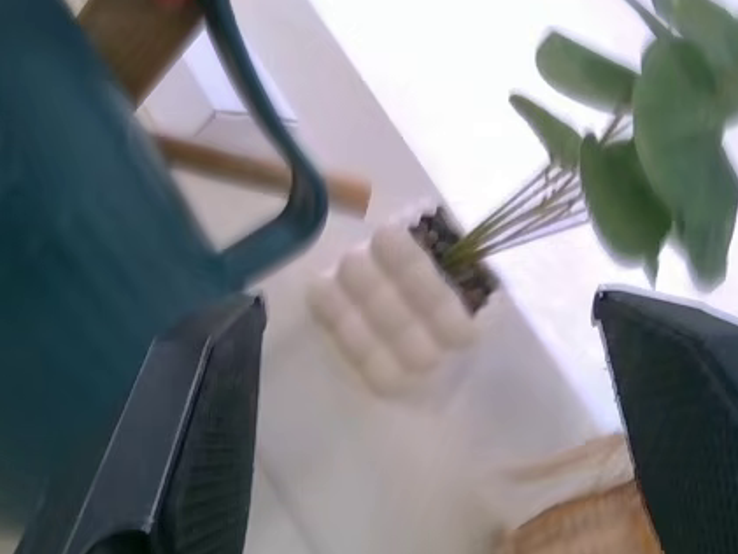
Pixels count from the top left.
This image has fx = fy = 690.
If I'm looking through this camera, how far away is point (x=153, y=25) (cm)?
15.3

I want to know how far point (x=204, y=340) is from the camera. Measure in cm.
7.6

Which is the far one, point (x=637, y=102) or point (x=730, y=516)?
point (x=637, y=102)

What distance is point (x=56, y=500) from the camera at (cm)?
6.0

What's the distance to point (x=172, y=463) from the camera position (cm)?
6.2

In the actual world, point (x=172, y=463) is how far from point (x=153, y=25) (cm)?
12.1

How far is point (x=204, y=340) from point (x=637, y=102) (cm)?
30.8

Tell me the distance from the viewpoint to point (x=193, y=384). Measure in cm.
6.9

